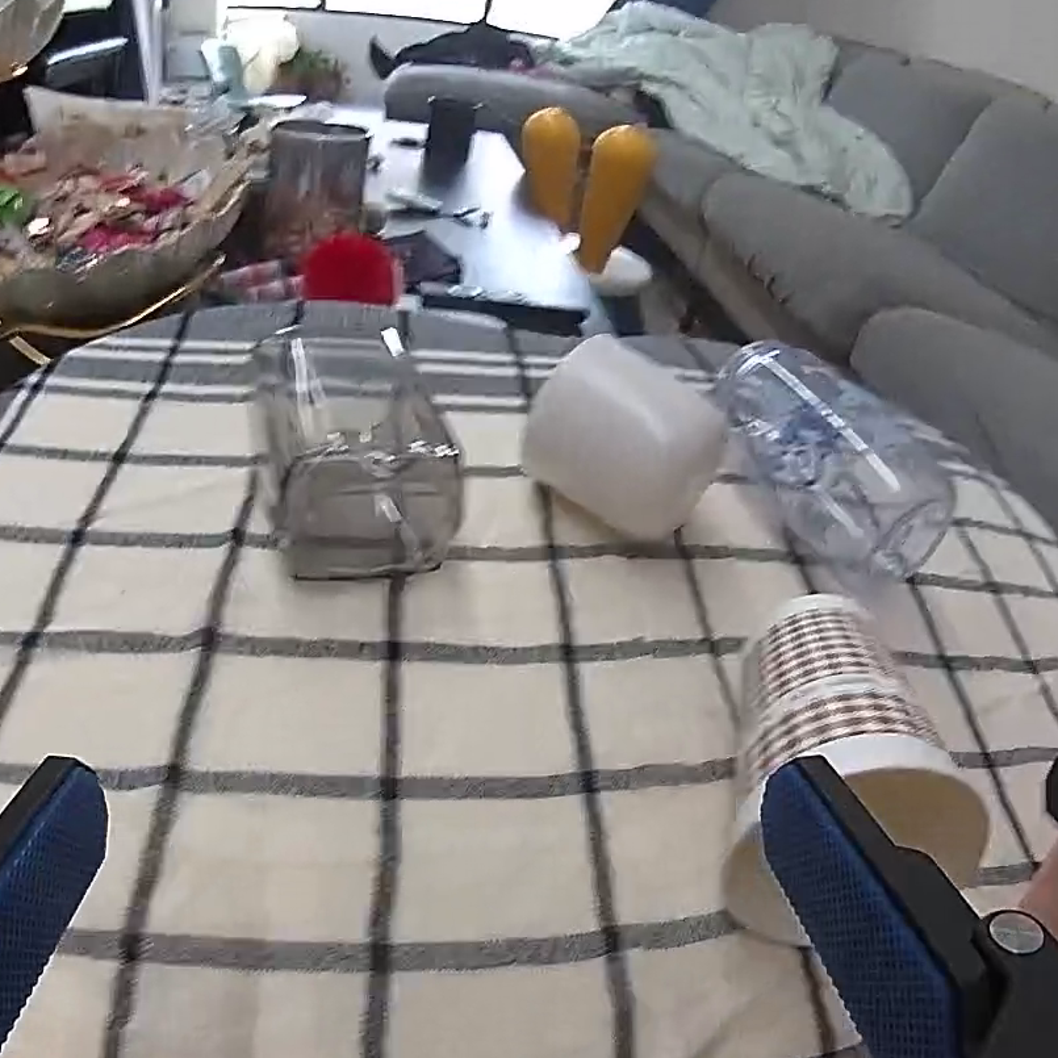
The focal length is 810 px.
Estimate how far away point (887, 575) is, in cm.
31.7
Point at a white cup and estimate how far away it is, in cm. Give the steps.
Location: (614, 435)
Opposite edges: (542, 388), (704, 489)
Size in the image = √((704 - 542)² + (489 - 388)²) = 191 px
True size ≈ 7.7 cm
Depth = focal length × true size / size in the image = 810 × 7.7 / 191 = 32.7 cm
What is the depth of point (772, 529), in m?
0.354
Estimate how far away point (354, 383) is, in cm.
29.3
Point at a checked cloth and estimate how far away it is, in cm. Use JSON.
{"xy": [402, 1035], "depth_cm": 16.6}
